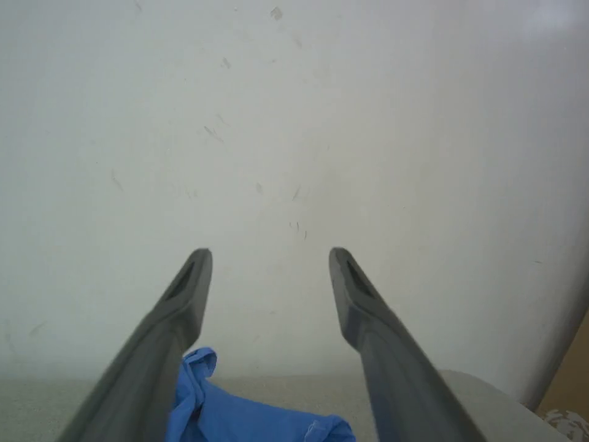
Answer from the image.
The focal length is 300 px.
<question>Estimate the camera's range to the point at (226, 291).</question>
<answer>490 mm</answer>
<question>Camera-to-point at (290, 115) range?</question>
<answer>458 mm</answer>
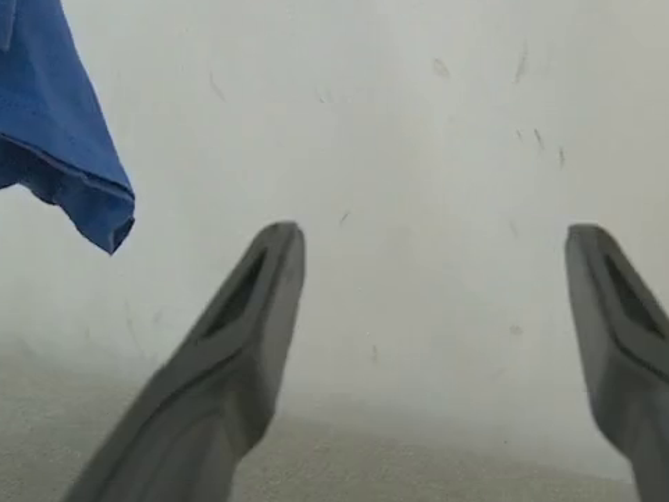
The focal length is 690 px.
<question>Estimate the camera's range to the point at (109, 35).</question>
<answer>639 mm</answer>
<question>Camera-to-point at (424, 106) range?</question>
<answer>523 mm</answer>
